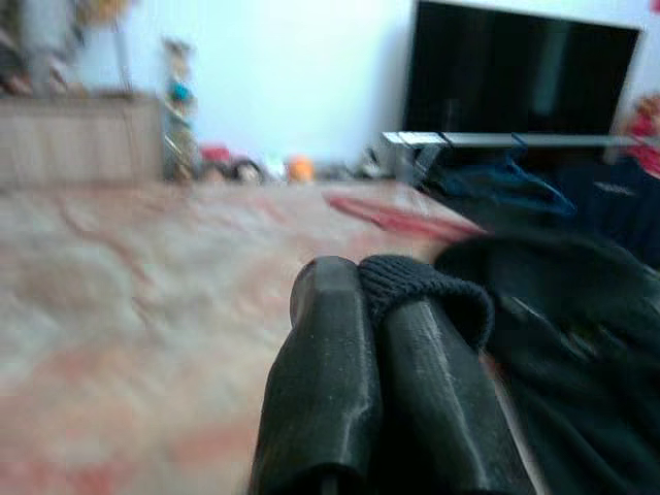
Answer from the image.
Distance of the spot at (205, 385) from the lens?
(A) 17 centimetres
(B) 10 centimetres
(C) 31 centimetres
(D) 55 centimetres
C
What's the depth to the spot at (248, 241)?
(A) 12 centimetres
(B) 6 centimetres
(C) 56 centimetres
(D) 26 centimetres
C
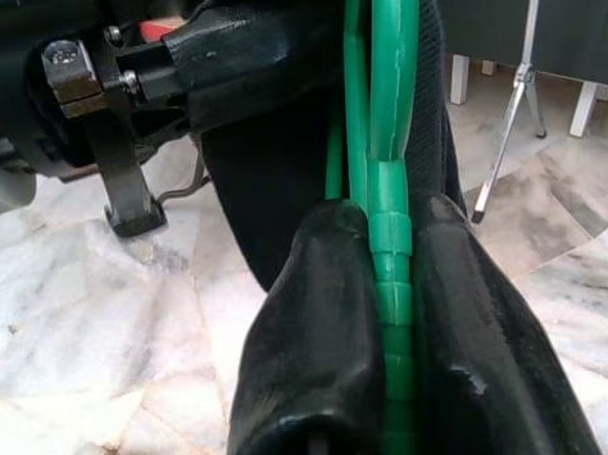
Distance of the spot at (5, 385) from the lens?
(A) 13 centimetres
(B) 110 centimetres
(C) 54 centimetres
(D) 26 centimetres
B
What's the depth to the spot at (9, 26)?
(A) 9 centimetres
(B) 38 centimetres
(C) 19 centimetres
A
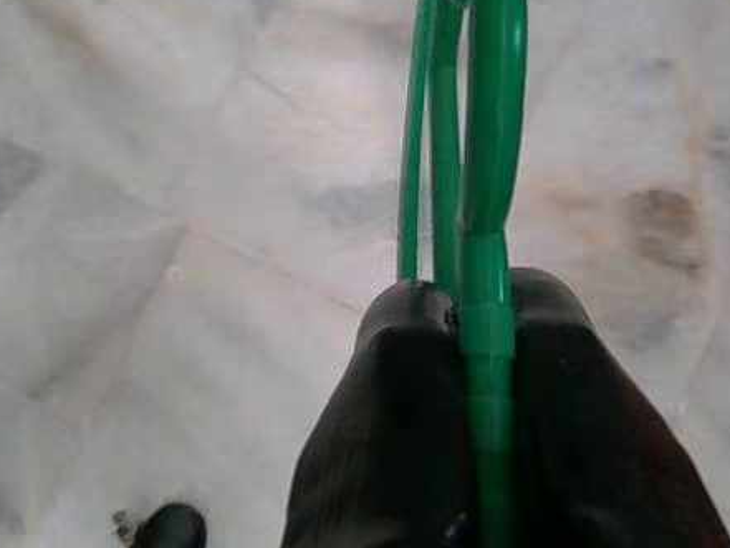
Distance of the spot at (355, 32) from the lens?
(A) 21 centimetres
(B) 11 centimetres
(C) 80 centimetres
(D) 41 centimetres
C
What's the depth to the spot at (222, 75)?
(A) 17 centimetres
(B) 78 centimetres
(C) 36 centimetres
B
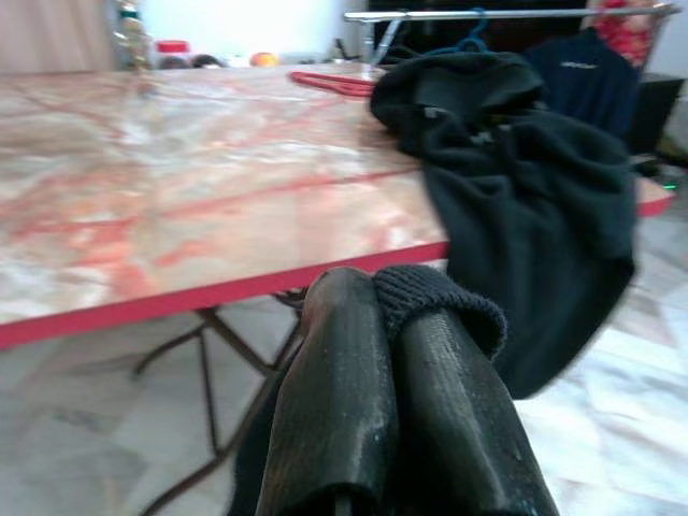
Distance of the spot at (90, 225) from the lens?
(A) 35 centimetres
(B) 107 centimetres
(C) 61 centimetres
A
What's the depth to the spot at (268, 215)?
(A) 129 centimetres
(B) 37 centimetres
(C) 69 centimetres
(D) 241 centimetres
B
